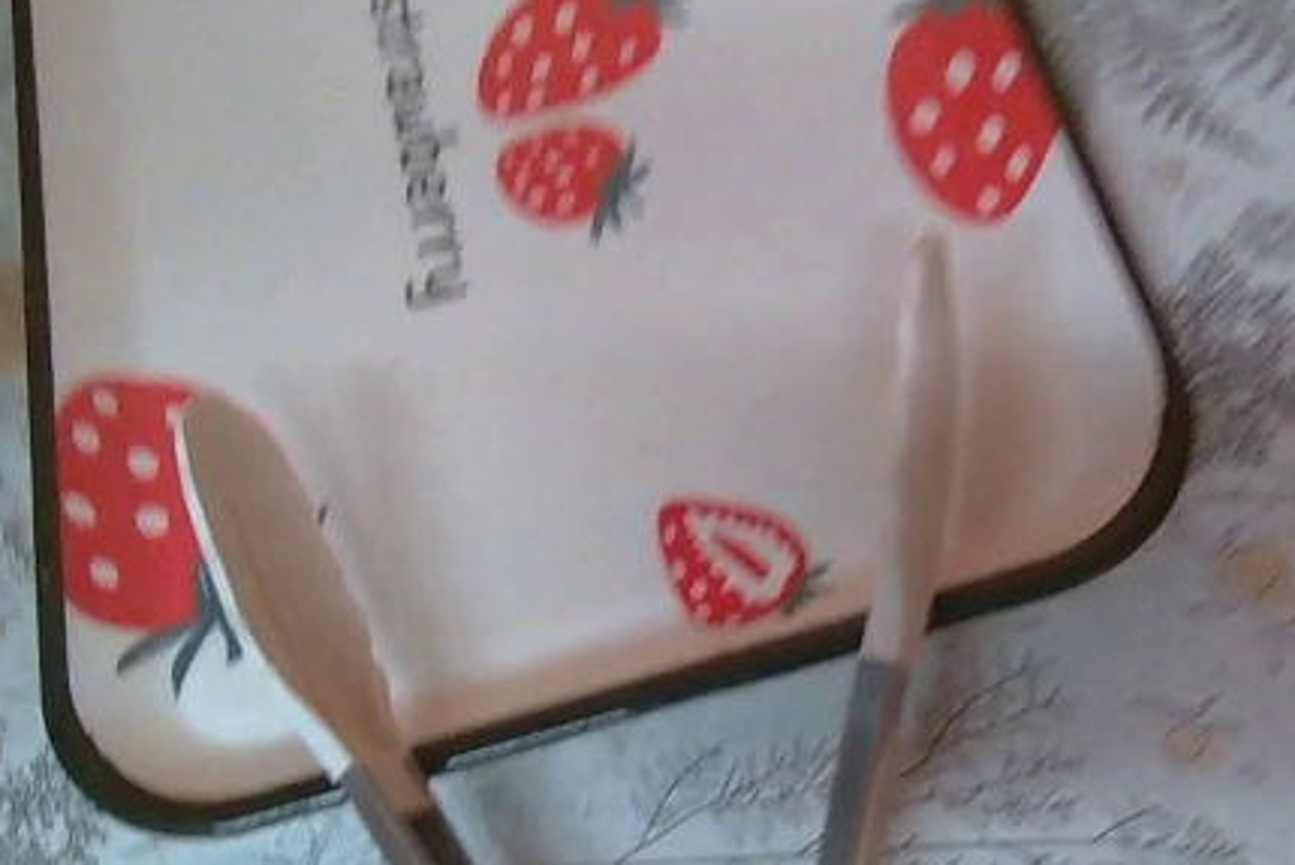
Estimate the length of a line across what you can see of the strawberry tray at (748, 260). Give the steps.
Actual size ≈ 28.2 cm
Edge pixels: (31, 342), (1138, 297)
Size in pixels = √((1138 − 31)² + (342 − 297)²) = 1108 px
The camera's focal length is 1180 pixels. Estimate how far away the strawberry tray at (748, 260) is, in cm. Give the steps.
Distance = focal length × actual size / size in pixels = 1180 × 28.2 / 1108 = 30.0 cm
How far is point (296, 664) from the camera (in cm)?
24.0
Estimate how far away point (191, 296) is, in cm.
30.9
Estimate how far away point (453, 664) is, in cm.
26.7
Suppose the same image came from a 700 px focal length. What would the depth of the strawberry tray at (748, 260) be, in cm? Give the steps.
Distance = focal length × actual size / size in pixels = 700 × 28.2 / 1108 = 17.8 cm
